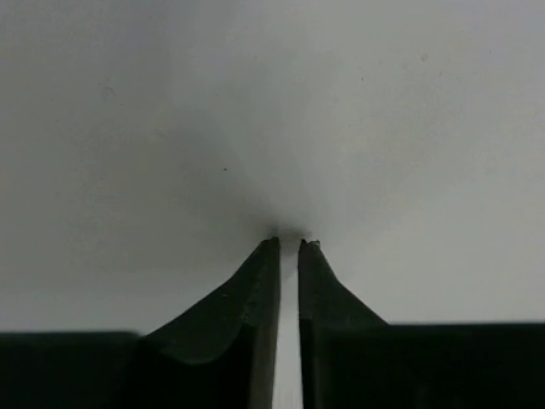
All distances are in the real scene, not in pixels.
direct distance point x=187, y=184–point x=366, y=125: 5 cm
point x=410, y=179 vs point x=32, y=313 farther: Point x=32, y=313
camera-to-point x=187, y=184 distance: 13 cm
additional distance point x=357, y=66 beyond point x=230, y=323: 2 cm
